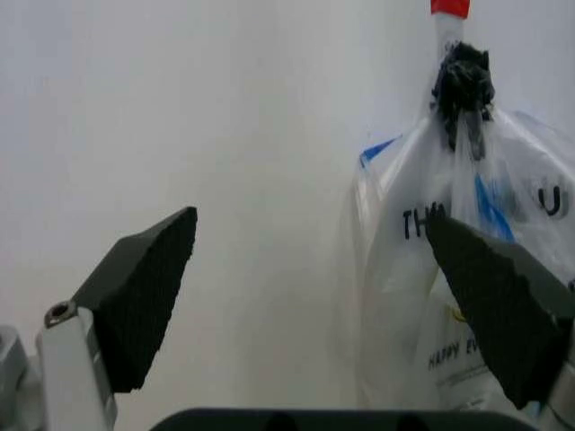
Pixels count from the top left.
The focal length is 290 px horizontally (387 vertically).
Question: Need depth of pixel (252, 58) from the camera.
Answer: Pixel (252, 58) sits about 16.3 in away.

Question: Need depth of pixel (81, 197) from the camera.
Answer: Pixel (81, 197) sits about 16.2 in away.

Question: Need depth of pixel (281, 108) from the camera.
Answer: Pixel (281, 108) sits about 16.6 in away.

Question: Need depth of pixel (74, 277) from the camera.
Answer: Pixel (74, 277) sits about 16.5 in away.

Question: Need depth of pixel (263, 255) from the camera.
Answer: Pixel (263, 255) sits about 17.3 in away.

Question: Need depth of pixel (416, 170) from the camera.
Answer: Pixel (416, 170) sits about 16.0 in away.

